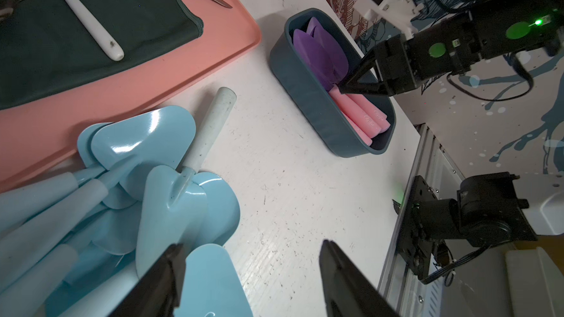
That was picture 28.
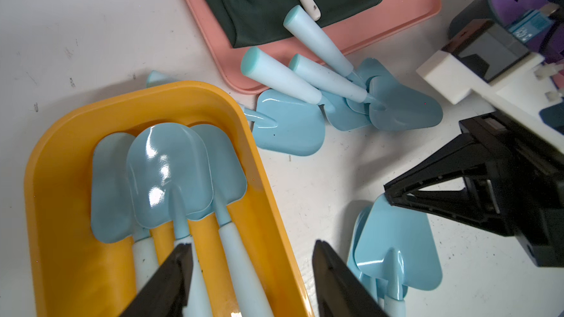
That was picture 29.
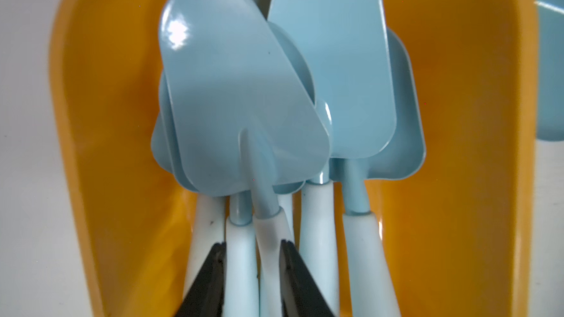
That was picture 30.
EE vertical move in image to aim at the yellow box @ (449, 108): up
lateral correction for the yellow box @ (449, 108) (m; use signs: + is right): 0.08
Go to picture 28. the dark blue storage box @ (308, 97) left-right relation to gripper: right
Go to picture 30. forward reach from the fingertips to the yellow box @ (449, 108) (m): 0.02
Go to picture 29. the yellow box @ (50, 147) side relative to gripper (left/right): left
